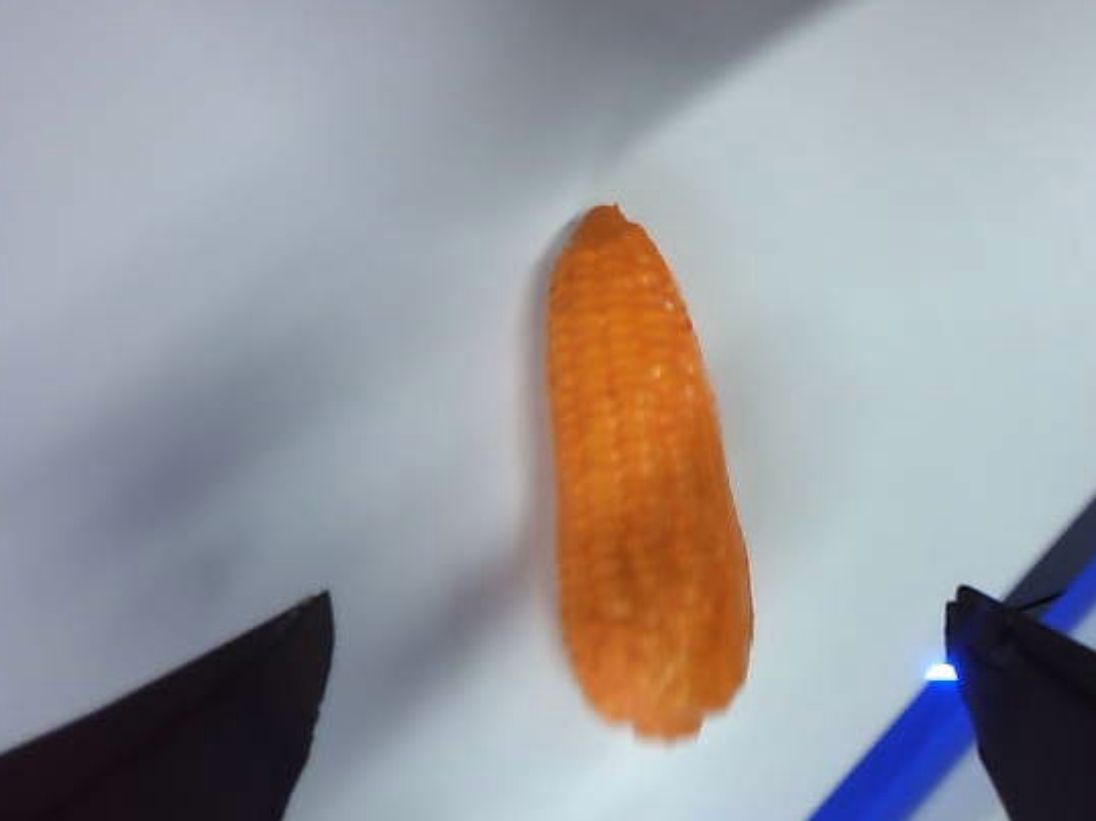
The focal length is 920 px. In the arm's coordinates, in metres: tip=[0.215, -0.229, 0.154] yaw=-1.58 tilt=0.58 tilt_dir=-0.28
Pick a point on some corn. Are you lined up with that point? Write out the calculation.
Corn: pixel (656, 616)
Where the gripper would land: (581, 622)
Offset right in the image ≈ 0.017 m
Offset up in the image ≈ 0.001 m
Image right, in the arm's axes = (cos(yaw), sin(yaw)) = (cos(-1.58), sin(-1.58)) = (-0.009, -1.000)
Image up, in the arm's axes = (-sin(yaw), cos(yaw)) = (1.000, -0.009)
Move = offset right × image right + offset up × image up = 0.017 × (-0.009, -1.000) + 0.001 × (1.000, -0.009) = (0.001, -0.017) m
Goal = tip + move = (0.215, -0.229) + (0.001, -0.017) = (0.216, -0.246) m
Distance to move = √(0.001² + (-0.017)²) = 0.017 m
Lined up (within 0.02 m)? 0.017 < 0.02, so yes
